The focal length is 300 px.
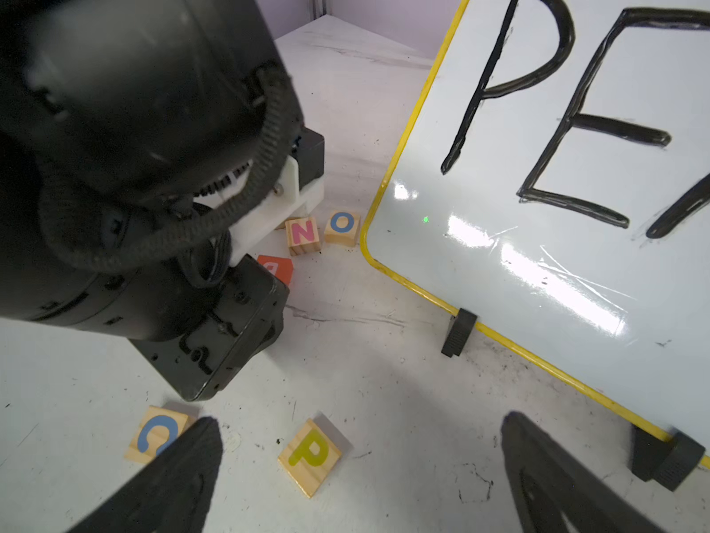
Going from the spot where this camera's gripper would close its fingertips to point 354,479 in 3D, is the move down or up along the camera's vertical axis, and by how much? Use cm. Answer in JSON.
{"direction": "down", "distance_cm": 8.0}

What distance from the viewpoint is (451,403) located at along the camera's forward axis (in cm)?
22.1

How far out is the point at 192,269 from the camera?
130 millimetres

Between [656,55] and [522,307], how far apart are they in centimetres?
16.7

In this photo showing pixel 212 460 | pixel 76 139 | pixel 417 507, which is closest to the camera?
pixel 76 139

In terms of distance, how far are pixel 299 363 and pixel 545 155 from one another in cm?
23.0

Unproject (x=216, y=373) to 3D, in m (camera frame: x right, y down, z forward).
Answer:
(-0.065, 0.047, 0.141)

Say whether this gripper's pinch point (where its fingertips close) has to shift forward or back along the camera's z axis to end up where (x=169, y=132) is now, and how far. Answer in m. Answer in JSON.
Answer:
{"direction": "back", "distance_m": 0.029}

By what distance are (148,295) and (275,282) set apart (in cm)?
5.3

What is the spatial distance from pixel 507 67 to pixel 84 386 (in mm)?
384

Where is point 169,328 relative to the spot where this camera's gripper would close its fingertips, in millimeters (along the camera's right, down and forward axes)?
(-86, -22, 41)

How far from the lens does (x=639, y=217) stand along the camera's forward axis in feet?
0.616

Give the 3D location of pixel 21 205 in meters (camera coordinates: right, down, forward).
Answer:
(-0.081, -0.014, 0.073)

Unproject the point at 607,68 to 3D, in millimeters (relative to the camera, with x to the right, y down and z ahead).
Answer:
(166, -121, 191)

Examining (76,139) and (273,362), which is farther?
(273,362)

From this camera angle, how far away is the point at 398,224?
0.813ft

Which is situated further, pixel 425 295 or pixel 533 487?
pixel 425 295

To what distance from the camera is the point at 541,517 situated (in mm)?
79

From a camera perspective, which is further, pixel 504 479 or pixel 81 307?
pixel 504 479

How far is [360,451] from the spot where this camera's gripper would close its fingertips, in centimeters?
12.9

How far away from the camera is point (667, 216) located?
18.2cm

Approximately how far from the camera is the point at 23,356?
0.237 metres

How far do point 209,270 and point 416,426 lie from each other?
169 millimetres

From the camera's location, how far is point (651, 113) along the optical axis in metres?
0.184

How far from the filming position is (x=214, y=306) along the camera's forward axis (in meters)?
0.151

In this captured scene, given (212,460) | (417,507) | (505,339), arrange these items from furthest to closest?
(505,339) → (417,507) → (212,460)
